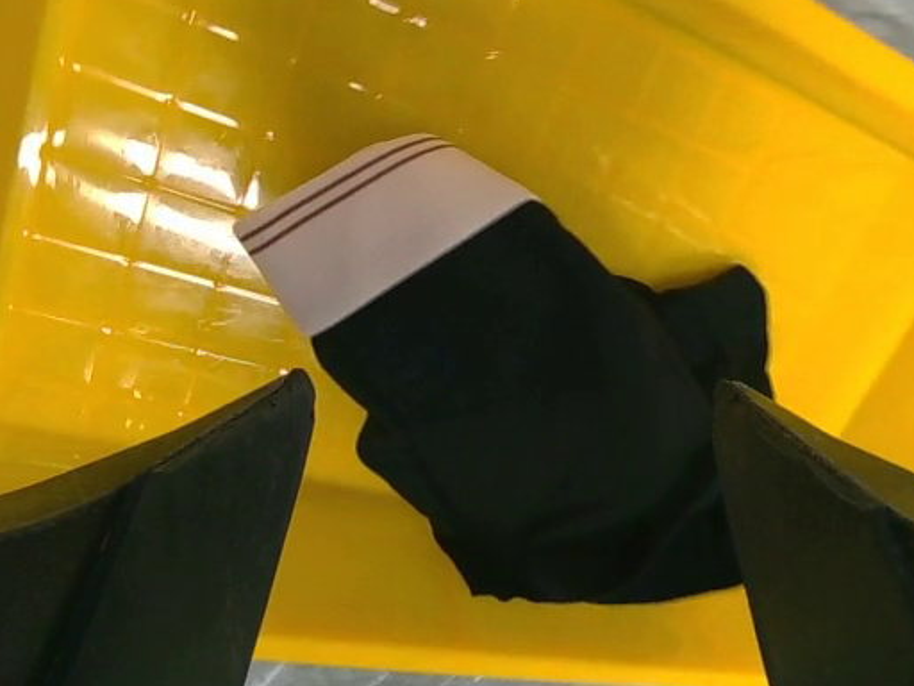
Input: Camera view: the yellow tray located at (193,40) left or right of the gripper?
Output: Easy: left.
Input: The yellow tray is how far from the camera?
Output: 20 cm.
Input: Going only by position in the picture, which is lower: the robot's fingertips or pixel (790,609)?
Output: In the picture, pixel (790,609) appears lower than the robot's fingertips.
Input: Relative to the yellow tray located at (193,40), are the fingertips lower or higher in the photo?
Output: The fingertips are lower in the photo.
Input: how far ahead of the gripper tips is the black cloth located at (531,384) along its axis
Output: About 4 cm along the axis.
